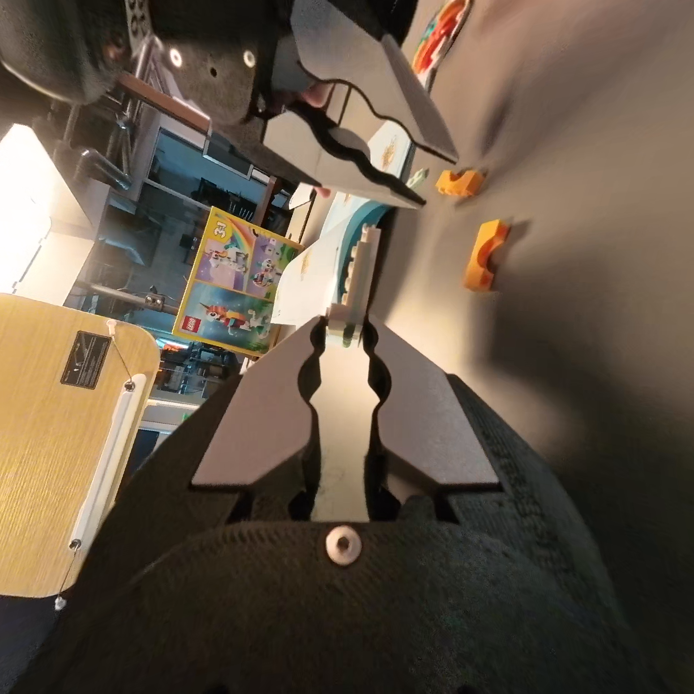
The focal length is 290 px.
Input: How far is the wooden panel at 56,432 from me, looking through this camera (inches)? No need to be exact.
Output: 14 in
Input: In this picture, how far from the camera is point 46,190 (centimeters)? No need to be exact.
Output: 52 cm
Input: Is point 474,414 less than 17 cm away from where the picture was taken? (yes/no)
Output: Yes
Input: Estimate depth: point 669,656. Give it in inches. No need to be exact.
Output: 3 in
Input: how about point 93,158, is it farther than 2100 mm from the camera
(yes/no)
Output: Yes
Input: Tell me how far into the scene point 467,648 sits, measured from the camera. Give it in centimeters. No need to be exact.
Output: 4 cm
